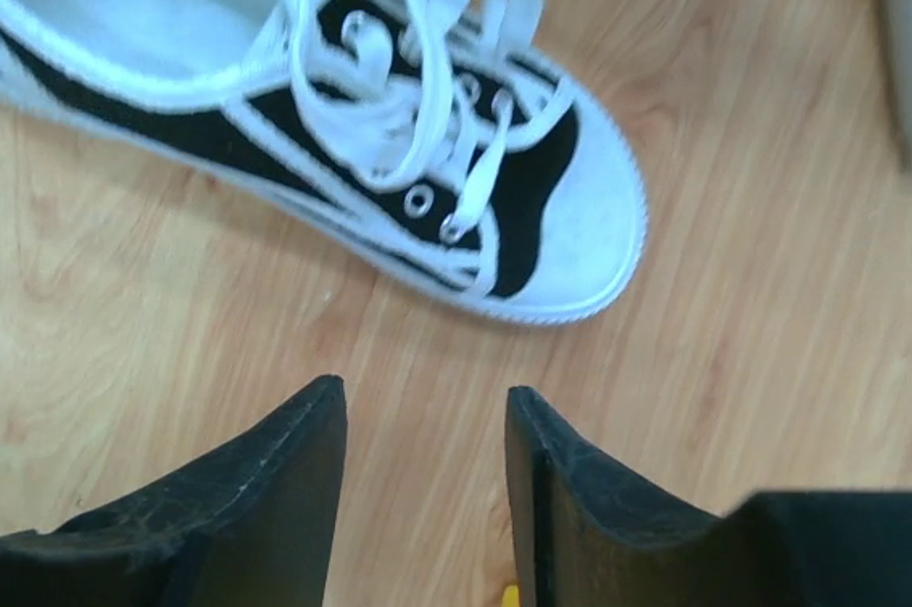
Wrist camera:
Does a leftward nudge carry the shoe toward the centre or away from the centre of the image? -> away from the centre
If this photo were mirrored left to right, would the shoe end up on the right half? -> yes
